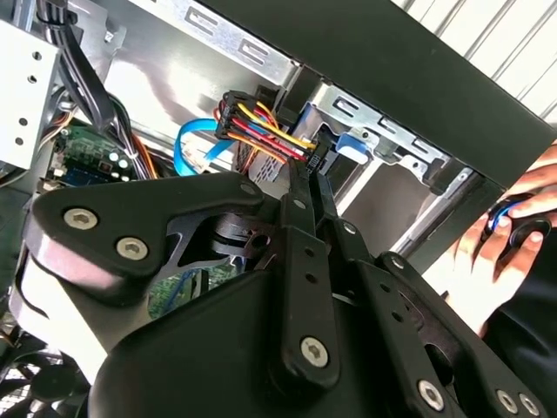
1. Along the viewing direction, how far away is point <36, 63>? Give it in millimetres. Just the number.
136
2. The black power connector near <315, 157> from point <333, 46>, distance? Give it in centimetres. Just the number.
5.8
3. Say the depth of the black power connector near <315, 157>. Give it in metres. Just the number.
0.180
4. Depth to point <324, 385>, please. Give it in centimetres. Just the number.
6.1
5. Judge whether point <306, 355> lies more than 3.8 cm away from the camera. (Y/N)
Y.
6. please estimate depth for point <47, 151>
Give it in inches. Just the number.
12.1
